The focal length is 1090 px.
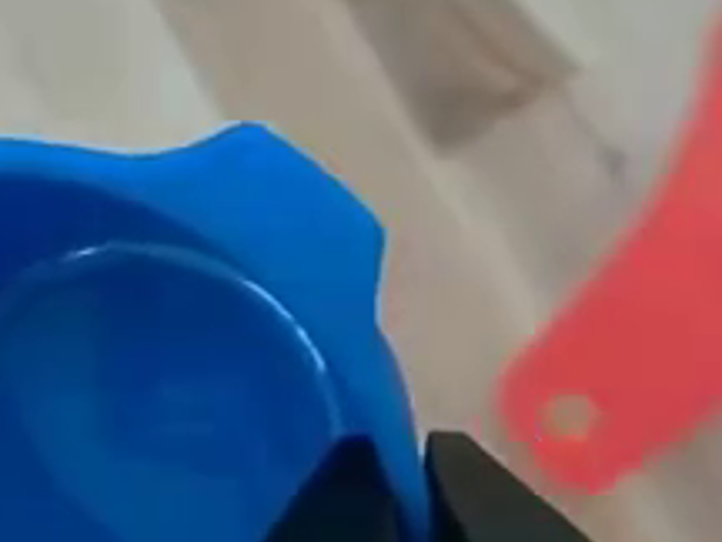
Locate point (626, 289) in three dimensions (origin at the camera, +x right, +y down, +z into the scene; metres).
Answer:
(0.051, 0.004, 0.214)

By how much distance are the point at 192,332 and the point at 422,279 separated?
0.474 feet

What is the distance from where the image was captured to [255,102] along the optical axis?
283 mm

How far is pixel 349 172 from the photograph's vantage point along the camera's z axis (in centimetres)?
27.3

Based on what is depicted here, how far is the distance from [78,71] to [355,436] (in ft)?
0.730

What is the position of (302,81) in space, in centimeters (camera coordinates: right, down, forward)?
(-1.6, -4.9, 28.1)

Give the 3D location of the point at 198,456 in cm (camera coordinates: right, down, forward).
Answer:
(-1.9, 2.2, 12.4)

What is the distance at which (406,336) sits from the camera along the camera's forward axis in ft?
0.862

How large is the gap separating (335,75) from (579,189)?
0.224 feet

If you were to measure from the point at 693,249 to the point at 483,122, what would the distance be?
0.074 metres

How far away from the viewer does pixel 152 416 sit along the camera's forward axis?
12.5 cm

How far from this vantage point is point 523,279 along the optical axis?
0.258 meters

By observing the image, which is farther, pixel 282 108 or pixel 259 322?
pixel 282 108

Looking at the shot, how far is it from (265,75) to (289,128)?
1.7cm

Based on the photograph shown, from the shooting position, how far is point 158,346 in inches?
4.90

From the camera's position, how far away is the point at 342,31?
28.1 centimetres

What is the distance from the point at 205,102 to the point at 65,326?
0.553 feet

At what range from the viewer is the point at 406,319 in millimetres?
263

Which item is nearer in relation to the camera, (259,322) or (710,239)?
(259,322)

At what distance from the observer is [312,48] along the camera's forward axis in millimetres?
282
